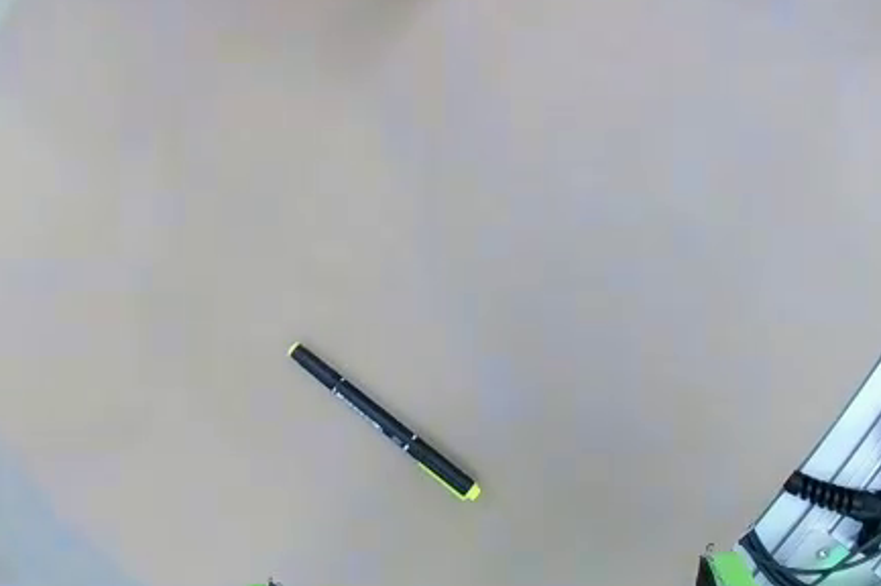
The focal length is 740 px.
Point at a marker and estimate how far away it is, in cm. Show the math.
Pixel: (434, 462)
Opposite edges: (292, 350), (476, 496)
Apparent span = sqrt((476 - 292)^2 + (496 - 350)^2) = 235 px
Physical span: about 13.3 cm
Depth = focal length * physical span / apparent span = 740 * 13.3 / 235 = 41.9 cm
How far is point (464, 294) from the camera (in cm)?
40.1
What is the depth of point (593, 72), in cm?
37.7
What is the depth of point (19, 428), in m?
0.454
